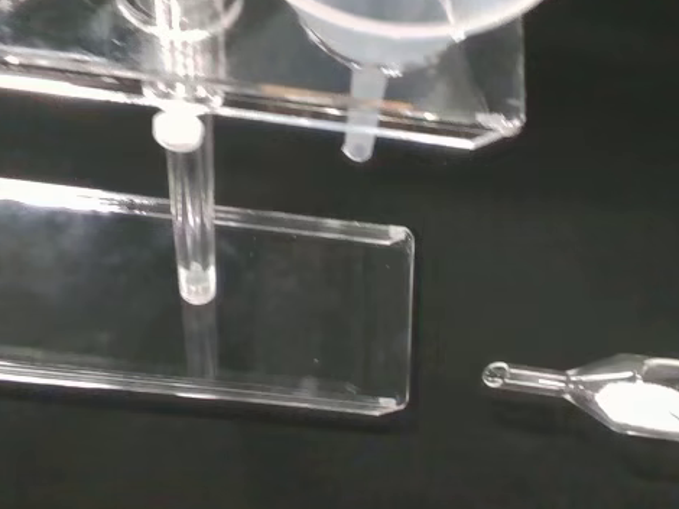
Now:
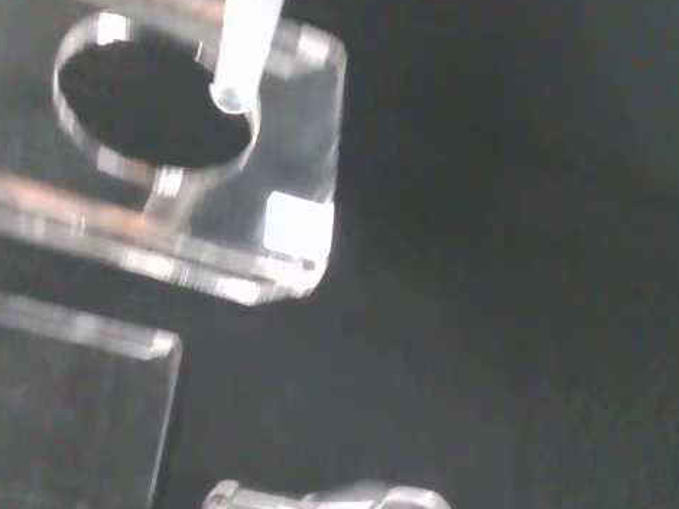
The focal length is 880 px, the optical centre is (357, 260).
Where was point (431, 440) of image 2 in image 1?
out of view
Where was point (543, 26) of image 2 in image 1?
out of view
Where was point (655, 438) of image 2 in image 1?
out of view
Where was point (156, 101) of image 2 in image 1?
hidden
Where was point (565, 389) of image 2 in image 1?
out of view
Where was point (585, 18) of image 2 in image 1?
out of view
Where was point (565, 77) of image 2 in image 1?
out of view
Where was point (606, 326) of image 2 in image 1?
out of view
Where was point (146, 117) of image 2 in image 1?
hidden
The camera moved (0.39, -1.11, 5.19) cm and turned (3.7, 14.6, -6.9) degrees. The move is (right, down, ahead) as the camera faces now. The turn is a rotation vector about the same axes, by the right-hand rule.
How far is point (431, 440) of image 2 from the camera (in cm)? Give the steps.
In image 1: out of view, so can't triangulate
Estimated depth ≈ 40.6 cm
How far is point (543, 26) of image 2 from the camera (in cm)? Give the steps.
In image 1: out of view, so can't triangulate
Estimated depth ≈ 62.6 cm
